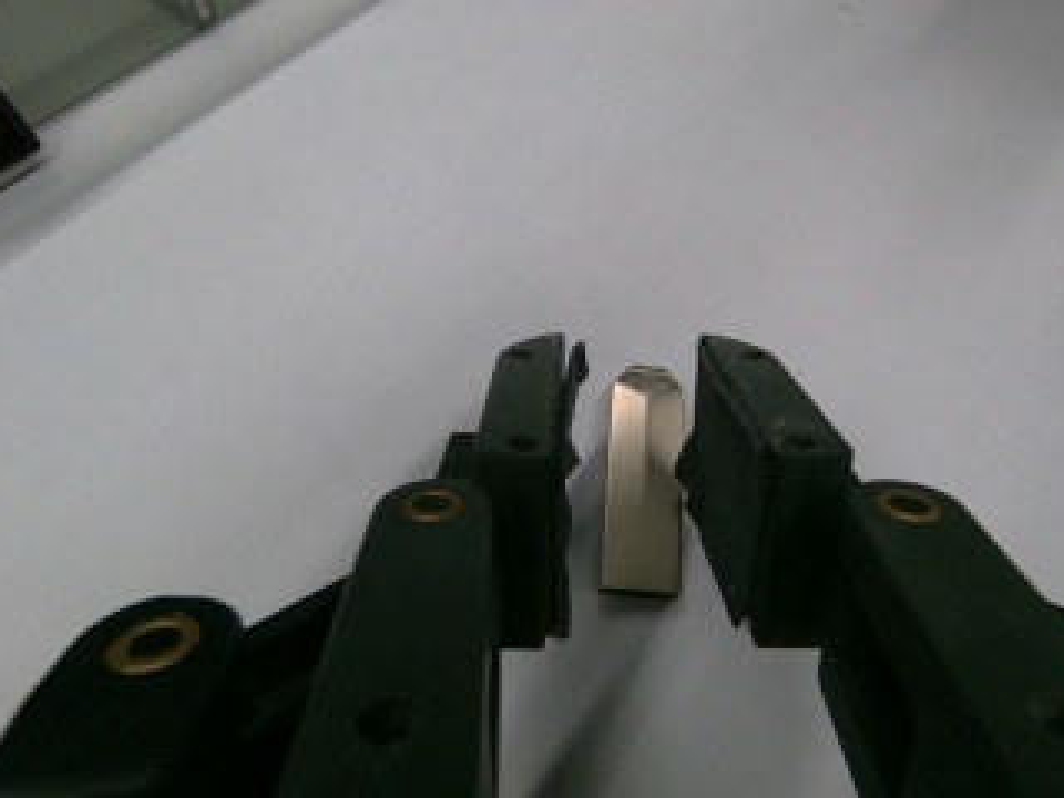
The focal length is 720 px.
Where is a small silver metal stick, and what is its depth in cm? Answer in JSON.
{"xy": [643, 483], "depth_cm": 10.6}
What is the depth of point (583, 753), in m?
0.100
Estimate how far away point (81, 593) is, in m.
0.104
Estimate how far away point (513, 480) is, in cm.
7.5
